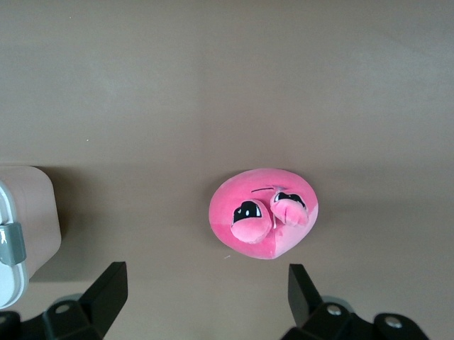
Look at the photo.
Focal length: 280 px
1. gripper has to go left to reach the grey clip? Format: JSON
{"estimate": true}
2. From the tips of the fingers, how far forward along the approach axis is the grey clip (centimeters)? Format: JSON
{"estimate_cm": 24.6}
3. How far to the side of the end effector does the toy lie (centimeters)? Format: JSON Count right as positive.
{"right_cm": 6.1}
